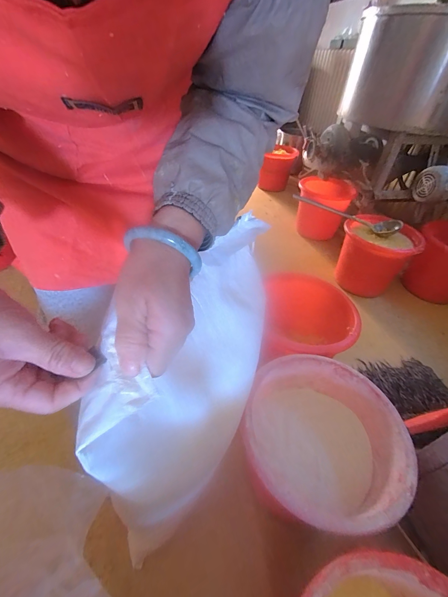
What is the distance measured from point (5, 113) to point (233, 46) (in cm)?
30.3

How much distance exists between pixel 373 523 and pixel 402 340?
86.2 cm

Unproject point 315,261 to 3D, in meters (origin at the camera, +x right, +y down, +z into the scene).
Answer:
(0.519, -0.210, 1.537)

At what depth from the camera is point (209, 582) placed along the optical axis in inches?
23.44

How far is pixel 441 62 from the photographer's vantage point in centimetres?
103.8

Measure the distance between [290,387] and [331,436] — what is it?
0.143 metres

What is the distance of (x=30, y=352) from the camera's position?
18.3cm

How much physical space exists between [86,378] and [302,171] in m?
2.125

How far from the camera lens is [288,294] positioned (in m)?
0.992

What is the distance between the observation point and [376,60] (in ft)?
3.770

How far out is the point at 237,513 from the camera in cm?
67.4

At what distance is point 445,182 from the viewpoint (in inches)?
43.18

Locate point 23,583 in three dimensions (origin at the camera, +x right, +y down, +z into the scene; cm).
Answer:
(-18.6, 26.5, 25.0)

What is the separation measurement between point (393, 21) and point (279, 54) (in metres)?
1.419

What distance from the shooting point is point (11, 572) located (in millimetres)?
251

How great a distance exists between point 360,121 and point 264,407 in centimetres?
134.6

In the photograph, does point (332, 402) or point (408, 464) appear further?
point (332, 402)

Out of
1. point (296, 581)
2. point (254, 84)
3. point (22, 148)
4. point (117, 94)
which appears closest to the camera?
point (117, 94)

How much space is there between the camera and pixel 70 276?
43.9cm

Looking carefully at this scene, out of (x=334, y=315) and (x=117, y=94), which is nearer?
(x=117, y=94)

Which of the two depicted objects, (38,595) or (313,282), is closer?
(38,595)

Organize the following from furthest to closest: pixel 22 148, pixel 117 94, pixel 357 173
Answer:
pixel 357 173, pixel 22 148, pixel 117 94

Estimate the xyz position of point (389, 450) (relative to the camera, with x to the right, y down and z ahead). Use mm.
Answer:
(331, 304, 541)
